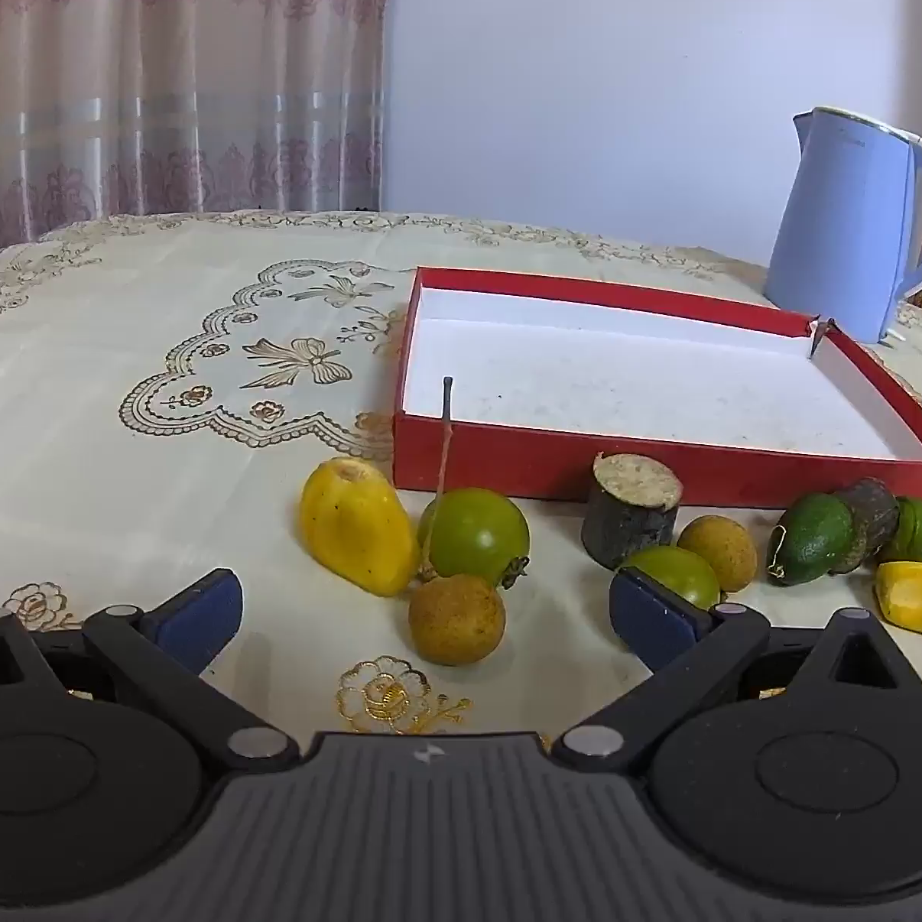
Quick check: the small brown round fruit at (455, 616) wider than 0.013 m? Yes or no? yes
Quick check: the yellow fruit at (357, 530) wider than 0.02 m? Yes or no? yes
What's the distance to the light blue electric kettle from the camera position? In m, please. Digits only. 0.442
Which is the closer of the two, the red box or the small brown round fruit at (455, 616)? small brown round fruit
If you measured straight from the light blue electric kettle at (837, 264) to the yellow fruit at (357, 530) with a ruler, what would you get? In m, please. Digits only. 0.543
